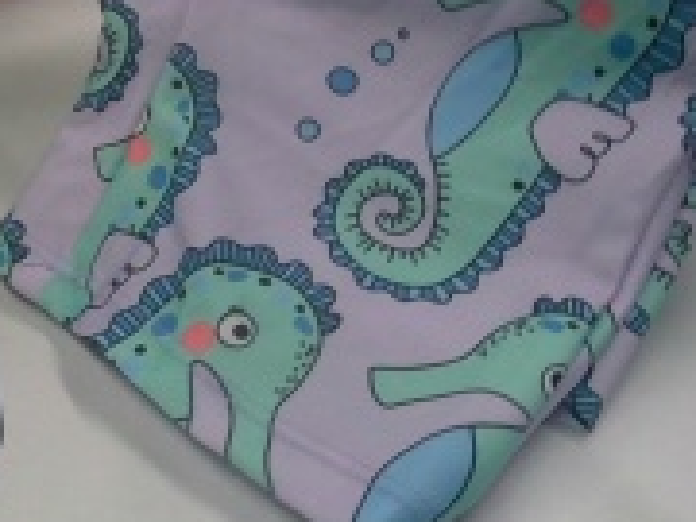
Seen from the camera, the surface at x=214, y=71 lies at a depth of 23.1 cm.
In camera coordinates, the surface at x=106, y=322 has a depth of 21.3 cm.
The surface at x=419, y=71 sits 21.5 cm from the camera.
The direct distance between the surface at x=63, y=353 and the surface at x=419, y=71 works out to 11.8 cm.
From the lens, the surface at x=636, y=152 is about 19.6 cm away.
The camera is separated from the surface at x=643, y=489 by 18.1 cm.
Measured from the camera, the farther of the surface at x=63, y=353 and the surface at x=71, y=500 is the surface at x=63, y=353.
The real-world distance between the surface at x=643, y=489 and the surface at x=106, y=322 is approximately 13.2 cm.
